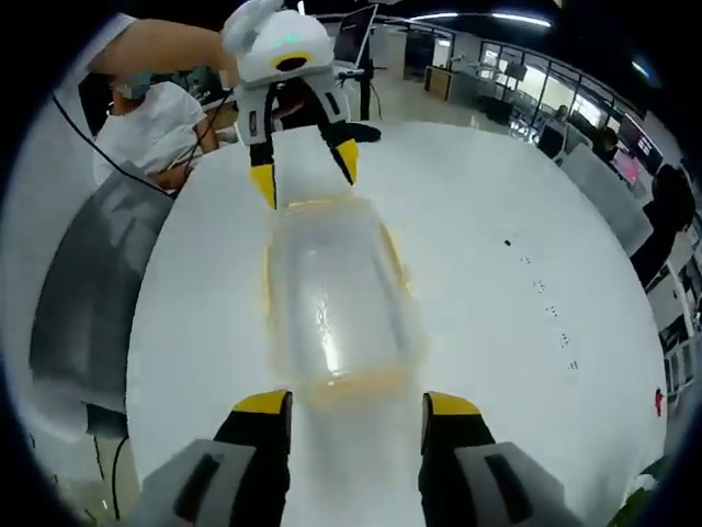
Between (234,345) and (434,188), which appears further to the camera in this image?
(434,188)

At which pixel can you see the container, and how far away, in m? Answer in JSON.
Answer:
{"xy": [335, 296], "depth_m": 0.251}

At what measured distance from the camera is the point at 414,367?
0.208 metres

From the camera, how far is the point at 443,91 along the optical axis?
312.0 centimetres

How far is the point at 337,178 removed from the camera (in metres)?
0.369

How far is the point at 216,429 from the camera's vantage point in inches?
6.63

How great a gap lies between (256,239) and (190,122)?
90.3 centimetres

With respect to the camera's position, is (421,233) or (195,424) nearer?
(195,424)

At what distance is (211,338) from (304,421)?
14.0 cm

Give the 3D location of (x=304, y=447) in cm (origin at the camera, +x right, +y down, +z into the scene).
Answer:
(-4.5, 15.3, 16.7)

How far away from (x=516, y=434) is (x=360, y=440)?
167 mm

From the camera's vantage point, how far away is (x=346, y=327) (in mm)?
232

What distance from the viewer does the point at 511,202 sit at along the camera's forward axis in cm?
35.1

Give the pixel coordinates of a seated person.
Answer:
(143, 121)

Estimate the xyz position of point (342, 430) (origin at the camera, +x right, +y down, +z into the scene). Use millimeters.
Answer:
(-9, 136, 177)

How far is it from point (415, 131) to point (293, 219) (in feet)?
1.441

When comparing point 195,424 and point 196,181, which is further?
point 196,181

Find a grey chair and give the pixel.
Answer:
(88, 286)

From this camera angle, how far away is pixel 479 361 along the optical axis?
20.5cm

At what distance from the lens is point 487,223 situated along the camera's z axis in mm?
314
